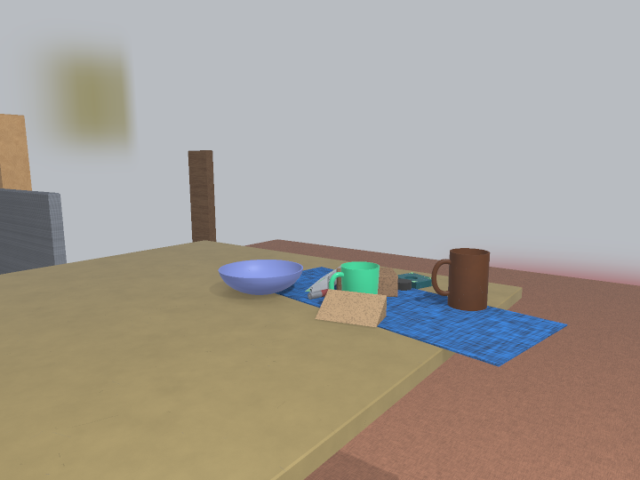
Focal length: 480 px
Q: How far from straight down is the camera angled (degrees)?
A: 81°.
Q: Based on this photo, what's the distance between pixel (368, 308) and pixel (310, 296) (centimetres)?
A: 16.4 cm.
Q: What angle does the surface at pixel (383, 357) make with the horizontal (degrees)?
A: 0°.
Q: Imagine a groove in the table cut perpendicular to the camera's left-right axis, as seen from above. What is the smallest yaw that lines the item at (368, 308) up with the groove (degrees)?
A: 67°.
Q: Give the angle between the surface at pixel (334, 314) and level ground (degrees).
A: 31°.
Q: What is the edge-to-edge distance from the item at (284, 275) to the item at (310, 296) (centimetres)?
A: 4.6 cm.
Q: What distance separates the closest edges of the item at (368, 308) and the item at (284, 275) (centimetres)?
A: 10.9 cm.
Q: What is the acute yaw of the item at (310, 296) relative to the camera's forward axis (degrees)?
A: 51°.
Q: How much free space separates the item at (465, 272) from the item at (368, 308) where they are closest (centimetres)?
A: 11.3 cm.
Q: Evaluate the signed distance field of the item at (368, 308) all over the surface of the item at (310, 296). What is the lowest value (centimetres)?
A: 6.6 cm.
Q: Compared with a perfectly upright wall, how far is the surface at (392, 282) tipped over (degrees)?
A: 0°.
